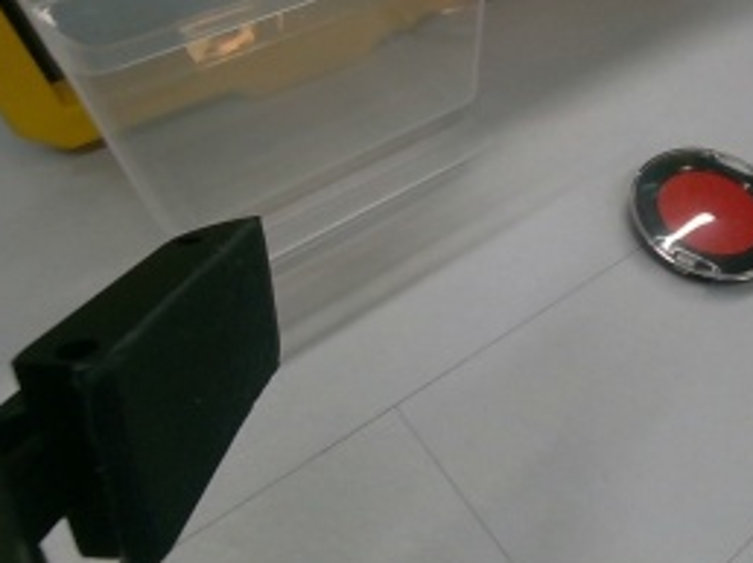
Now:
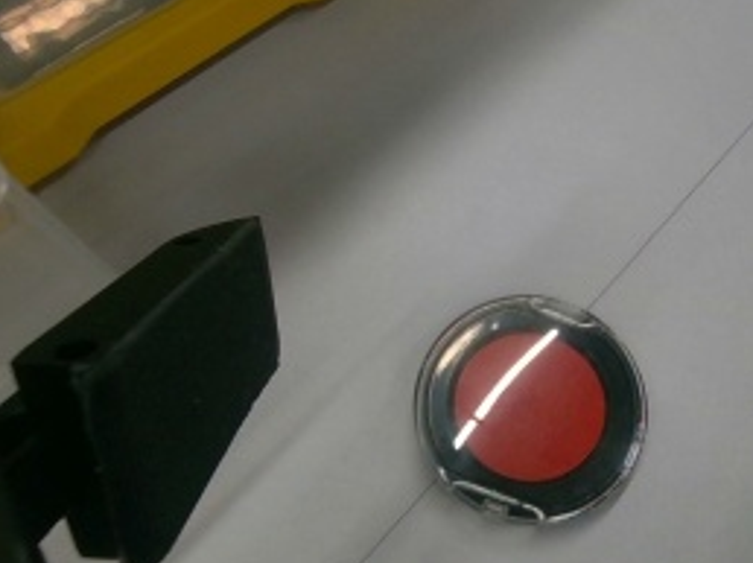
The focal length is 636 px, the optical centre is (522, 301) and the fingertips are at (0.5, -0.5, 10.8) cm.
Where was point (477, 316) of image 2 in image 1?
[675, 157]
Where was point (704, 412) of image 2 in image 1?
out of view
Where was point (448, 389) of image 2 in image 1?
[653, 195]
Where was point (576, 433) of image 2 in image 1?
[744, 232]
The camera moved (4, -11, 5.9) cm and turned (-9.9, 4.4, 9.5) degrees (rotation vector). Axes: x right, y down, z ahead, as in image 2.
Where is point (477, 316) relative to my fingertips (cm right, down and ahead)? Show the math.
Match in image 1: (675, 157)
Lens distortion: small
Without the rotation = (675, 157) rotated by (9.9, -4.4, -9.5) degrees = (596, 18)
Shift in y = 18 − 316 = -298 px
Pixels from centre = 18 − 301 = -283 px
Depth = (focal length × move down − pixels from centre × move ahead) / shift = (636 × (-11) − (-283) × 5.9) / (-298) = (-6996 − (-1669.7)) / (-298) = -5326.3 / (-298) = 17.9 cm
Right of the camera = (x − centre x) × depth / focal length = (477 − 522) × 17.9 / 636 = -1.3 cm
Down from the camera = (y − centre y) × depth / focal length = (316 − 301) × 17.9 / 636 = 0.4 cm
Offset = (right, down, depth) − fingertips = (-1.3, 0.4, 17.9) − (0.5, -0.5, 10.8) = (-1.8, 0.9, 7.1) cm
Would closing now pinch that exact spot? no
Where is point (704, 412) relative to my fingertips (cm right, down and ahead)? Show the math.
Match in image 1: out of view, so can't triangulate
Estimated depth ≈ 18.0 cm
Right of the camera = (x − centre x) × depth / focal length = (704 − 522) × 18.0 / 636 = 5.2 cm
Down from the camera = (y − centre y) × depth / focal length = (412 − 301) × 18.0 / 636 = 3.1 cm
Offset = (right, down, depth) − fingertips = (5.2, 3.1, 18.0) − (0.5, -0.5, 10.8) = (4.7, 3.6, 7.2) cm
Would closing now pinch that exact spot? no
